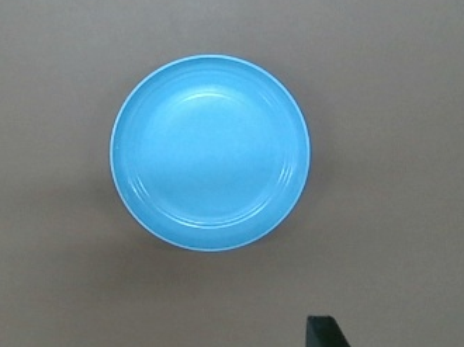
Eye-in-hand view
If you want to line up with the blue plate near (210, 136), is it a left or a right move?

right

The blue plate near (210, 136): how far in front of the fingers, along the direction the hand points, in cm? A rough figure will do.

about 40 cm

